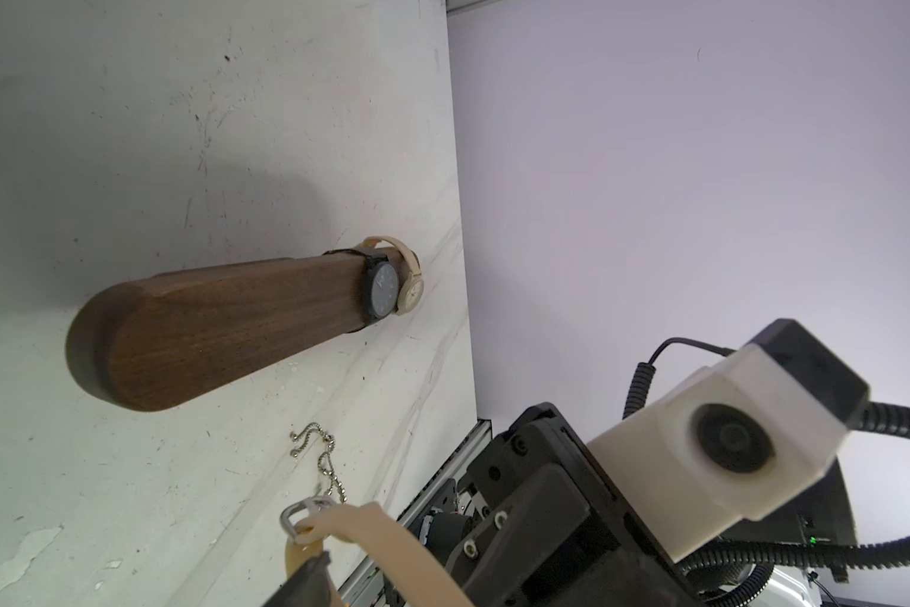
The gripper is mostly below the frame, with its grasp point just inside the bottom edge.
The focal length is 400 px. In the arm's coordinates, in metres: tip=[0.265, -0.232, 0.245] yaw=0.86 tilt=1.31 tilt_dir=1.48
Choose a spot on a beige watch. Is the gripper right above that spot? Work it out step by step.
Beige watch: pixel (391, 556)
Where the gripper would land: (408, 568)
Offset right in the picture ≈ 0.002 m
Offset up in the picture ≈ 0.001 m
Picture right, in the arm's axes = (cos(yaw), sin(yaw)) = (cos(0.86), sin(0.86)) = (0.652, 0.758)
Picture up, in the arm's axes = (-sin(yaw), cos(yaw)) = (-0.758, 0.652)
Move = offset right × picture right + offset up × picture up = 0.002 × (0.652, 0.758) + 0.001 × (-0.758, 0.652) = (0.001, 0.002) m
Goal = tip + move = (0.265, -0.232) + (0.001, 0.002) = (0.266, -0.230) m
Distance to move = √(0.001² + 0.002²) = 0.002 m
Lined up (within 0.02 m)? 0.002 < 0.02, so yes
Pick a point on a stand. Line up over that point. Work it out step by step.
Stand: pixel (219, 334)
Where the gripper would land: (408, 568)
Offset right in the picture ≈ 0.038 m (measured parallel to the ground, though from here the point appears left of the landing spot)
Offset up in the picture ≈ 0.069 m
Picture right, in the arm's axes = (cos(yaw), sin(yaw)) = (cos(0.86), sin(0.86)) = (0.652, 0.758)
Picture up, in the arm's axes = (-sin(yaw), cos(yaw)) = (-0.758, 0.652)
Move = offset right × picture right + offset up × picture up = 0.038 × (0.652, 0.758) + 0.069 × (-0.758, 0.652) = (-0.028, 0.074) m
Goal = tip + move = (0.265, -0.232) + (-0.028, 0.074) = (0.237, -0.158) m
Distance to move = √((-0.028)² + 0.074²) = 0.079 m
Already lined up (within 0.02 m)? 0.079 ≥ 0.02, so no
